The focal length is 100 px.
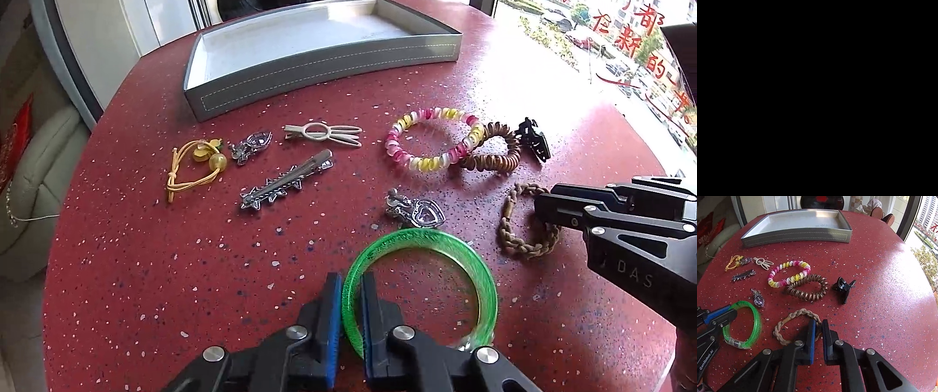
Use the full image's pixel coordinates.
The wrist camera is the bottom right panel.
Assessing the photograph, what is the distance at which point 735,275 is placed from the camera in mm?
174

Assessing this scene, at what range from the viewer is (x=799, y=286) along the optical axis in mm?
158

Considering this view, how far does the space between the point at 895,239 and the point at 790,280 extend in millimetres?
413

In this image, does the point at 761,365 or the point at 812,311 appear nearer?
the point at 761,365

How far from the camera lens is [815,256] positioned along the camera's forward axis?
0.192 metres

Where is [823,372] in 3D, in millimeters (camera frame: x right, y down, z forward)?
(7, 93, 97)

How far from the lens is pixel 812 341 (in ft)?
0.265

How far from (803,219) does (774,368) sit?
0.412 meters

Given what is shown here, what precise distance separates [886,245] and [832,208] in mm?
1062

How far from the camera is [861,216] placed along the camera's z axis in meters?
0.370

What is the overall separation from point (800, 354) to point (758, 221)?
0.567m

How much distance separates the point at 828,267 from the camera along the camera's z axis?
0.179m

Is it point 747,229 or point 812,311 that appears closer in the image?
point 812,311

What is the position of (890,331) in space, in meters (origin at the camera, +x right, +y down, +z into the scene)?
(0.109, 0.055, 0.120)

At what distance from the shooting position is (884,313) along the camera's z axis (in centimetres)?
13.5

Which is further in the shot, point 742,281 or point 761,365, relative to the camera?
point 742,281

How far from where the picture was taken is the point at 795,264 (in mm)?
173
